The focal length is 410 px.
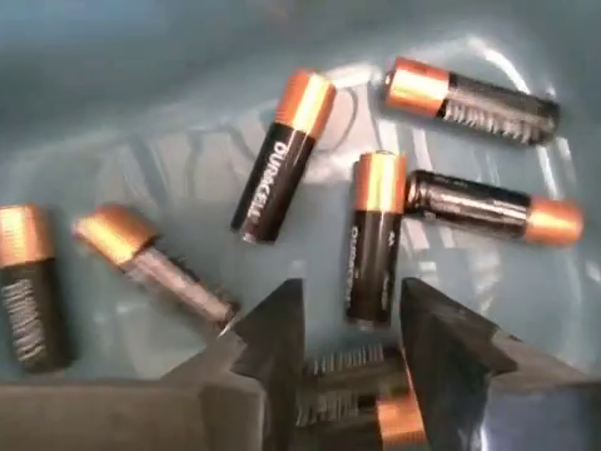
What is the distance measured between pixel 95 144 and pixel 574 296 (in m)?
0.155

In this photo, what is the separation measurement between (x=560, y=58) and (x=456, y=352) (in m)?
0.092

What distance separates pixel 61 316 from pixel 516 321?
0.461 ft

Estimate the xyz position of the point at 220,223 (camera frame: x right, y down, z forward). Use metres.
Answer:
(-0.025, -0.001, 0.128)

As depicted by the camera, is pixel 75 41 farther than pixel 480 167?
No

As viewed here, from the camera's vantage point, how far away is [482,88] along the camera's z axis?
115mm

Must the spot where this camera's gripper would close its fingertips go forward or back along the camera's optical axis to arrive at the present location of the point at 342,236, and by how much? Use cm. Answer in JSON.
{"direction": "forward", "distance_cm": 2.0}

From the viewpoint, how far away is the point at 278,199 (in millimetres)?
117

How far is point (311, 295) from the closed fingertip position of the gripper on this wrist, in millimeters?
23

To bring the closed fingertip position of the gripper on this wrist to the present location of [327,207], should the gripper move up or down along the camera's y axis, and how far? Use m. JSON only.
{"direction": "up", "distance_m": 0.025}

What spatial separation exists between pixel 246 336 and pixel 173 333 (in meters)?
0.067

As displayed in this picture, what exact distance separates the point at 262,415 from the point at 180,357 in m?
0.076

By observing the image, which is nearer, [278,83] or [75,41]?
[75,41]

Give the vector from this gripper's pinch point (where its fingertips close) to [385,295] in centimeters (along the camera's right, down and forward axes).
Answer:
(1.1, 0.0, 0.6)

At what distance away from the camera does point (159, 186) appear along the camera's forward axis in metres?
0.126

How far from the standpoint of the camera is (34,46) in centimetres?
8.9

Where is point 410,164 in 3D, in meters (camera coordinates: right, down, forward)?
(0.034, -0.019, 0.127)

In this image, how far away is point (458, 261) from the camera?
12.9cm

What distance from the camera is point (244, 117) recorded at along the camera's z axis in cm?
12.4

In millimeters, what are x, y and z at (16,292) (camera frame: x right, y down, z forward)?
(-80, 19, 116)

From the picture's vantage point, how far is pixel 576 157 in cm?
11.6

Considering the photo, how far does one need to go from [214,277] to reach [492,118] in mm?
95

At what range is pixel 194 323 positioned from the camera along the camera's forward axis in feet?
0.422

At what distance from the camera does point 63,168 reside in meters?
0.124

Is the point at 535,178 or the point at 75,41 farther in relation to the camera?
the point at 535,178
